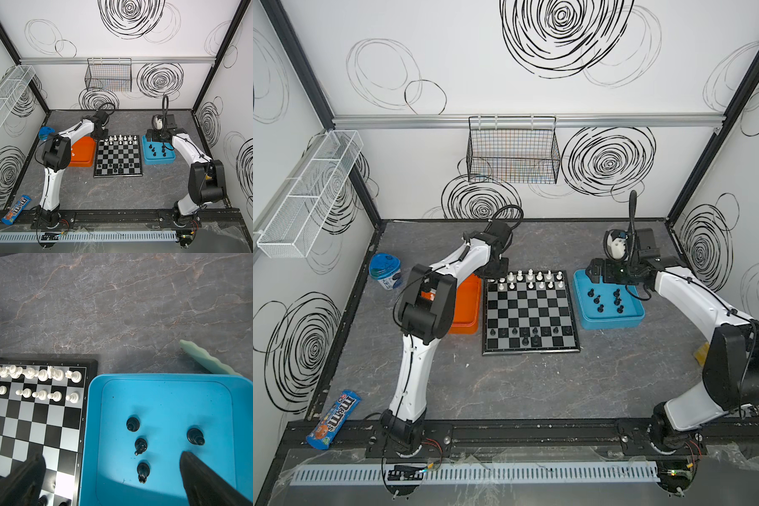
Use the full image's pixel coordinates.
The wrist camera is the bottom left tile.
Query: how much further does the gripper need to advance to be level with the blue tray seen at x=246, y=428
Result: 0.050 m
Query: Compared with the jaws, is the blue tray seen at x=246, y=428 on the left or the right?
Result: Right
